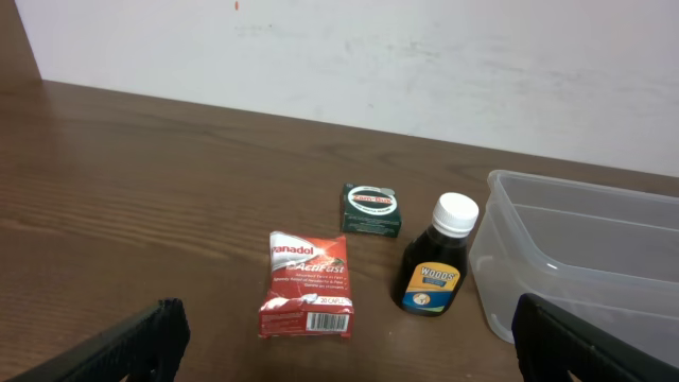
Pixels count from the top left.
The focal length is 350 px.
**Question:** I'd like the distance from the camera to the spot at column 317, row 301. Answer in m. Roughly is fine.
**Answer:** About 0.25 m.

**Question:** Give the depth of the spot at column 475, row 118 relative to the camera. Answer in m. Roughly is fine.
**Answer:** About 0.59 m.

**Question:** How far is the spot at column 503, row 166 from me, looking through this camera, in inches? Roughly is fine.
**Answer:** About 22 in.

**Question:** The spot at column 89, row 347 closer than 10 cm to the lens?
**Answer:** Yes.

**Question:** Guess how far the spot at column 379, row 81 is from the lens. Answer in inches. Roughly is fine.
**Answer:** About 22 in.

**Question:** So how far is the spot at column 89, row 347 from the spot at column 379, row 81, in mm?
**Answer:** About 551 mm.

